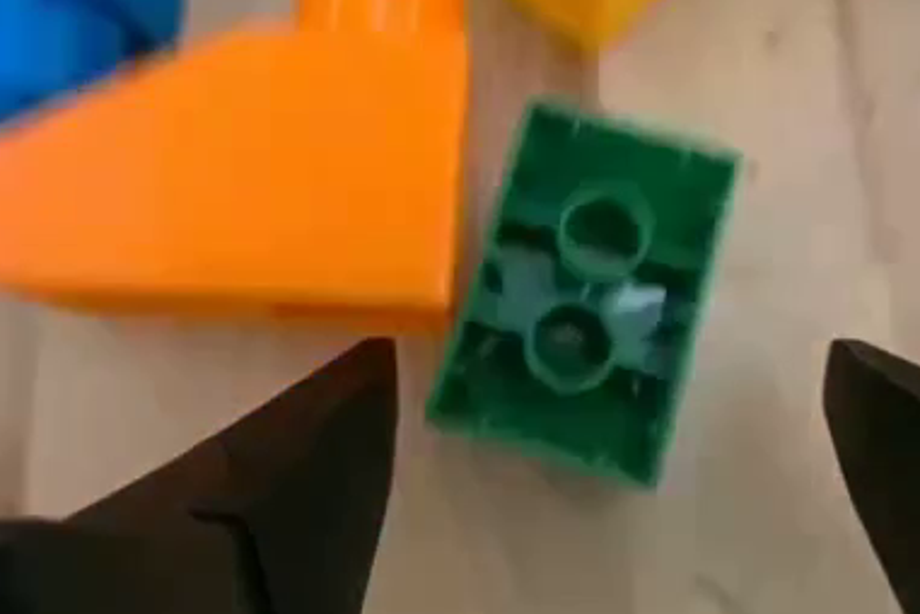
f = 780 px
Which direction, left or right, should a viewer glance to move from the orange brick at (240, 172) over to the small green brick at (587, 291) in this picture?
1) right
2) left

1)

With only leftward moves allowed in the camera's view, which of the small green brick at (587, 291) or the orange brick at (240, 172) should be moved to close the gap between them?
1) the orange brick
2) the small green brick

2)

